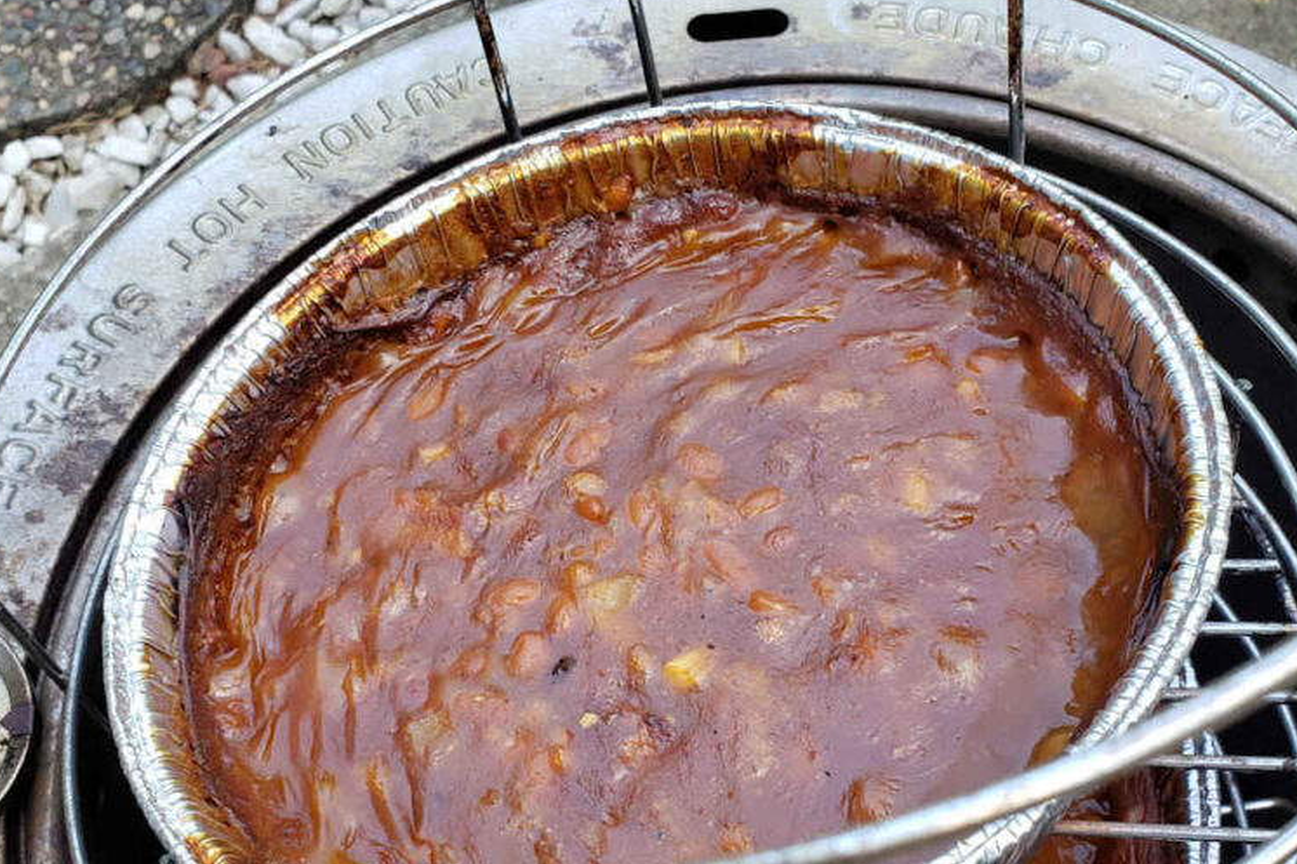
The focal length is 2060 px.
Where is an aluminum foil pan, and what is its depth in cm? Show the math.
Position in the image: (576, 192)
Endpoints: (131, 511), (1198, 360)
Apparent size = √((1198 - 131)² + (511 - 360)²) = 1078 px
True size ≈ 23.8 cm
Distance from the camera = focal length × true size / apparent size = 2060 × 23.8 / 1078 = 45.5 cm
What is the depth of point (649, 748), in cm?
42.3
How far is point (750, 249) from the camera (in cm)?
48.4
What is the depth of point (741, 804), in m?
0.416
